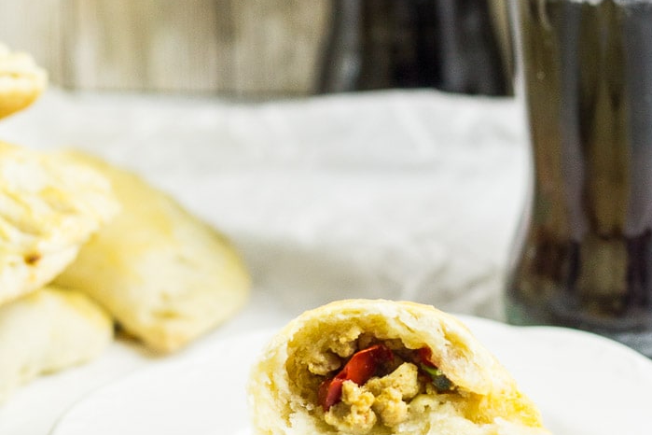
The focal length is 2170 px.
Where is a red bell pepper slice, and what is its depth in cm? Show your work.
Location: (356, 372)
Edge pixels: (318, 399), (389, 349)
Span in pixels = sqrt((389 - 318)^2 + (399 - 349)^2) = 87 px
Real span: about 2.0 cm
Depth = focal length * real span / span in pixels = 2170 * 2.0 / 87 = 49.9 cm
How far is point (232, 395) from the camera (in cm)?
57.8
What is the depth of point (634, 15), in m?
0.583
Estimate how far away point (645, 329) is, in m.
0.622
